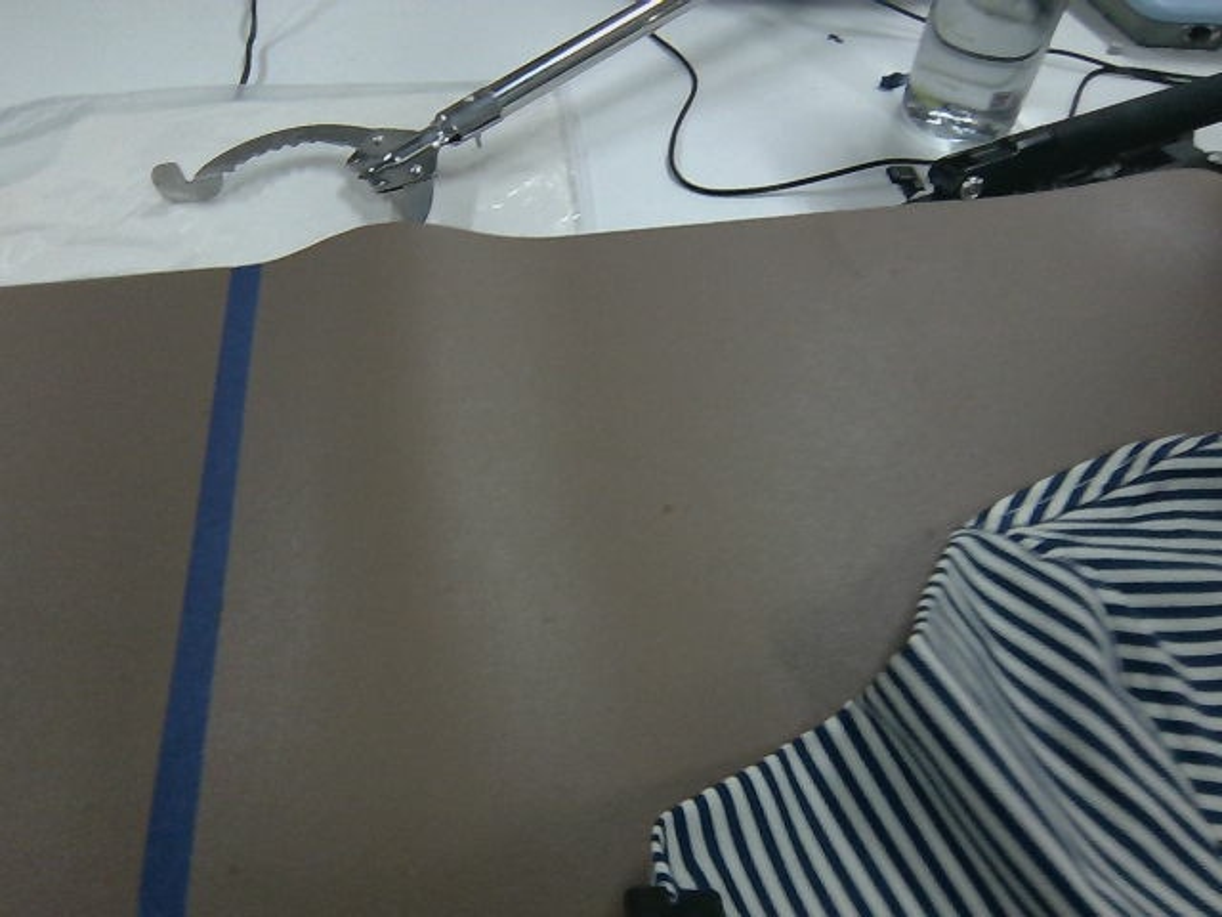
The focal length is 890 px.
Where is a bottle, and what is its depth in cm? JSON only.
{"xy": [982, 48], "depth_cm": 49.5}
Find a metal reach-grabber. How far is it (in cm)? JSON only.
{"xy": [396, 161], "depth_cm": 47.1}
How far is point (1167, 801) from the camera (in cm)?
19.0
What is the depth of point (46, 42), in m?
0.581
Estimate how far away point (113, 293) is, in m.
0.291
